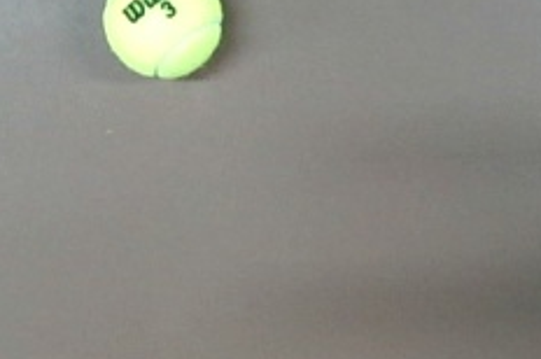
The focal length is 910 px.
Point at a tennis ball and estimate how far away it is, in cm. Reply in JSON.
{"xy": [164, 15], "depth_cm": 49.9}
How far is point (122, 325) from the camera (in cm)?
60.6
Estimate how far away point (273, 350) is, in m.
0.607
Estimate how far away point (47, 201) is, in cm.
58.8
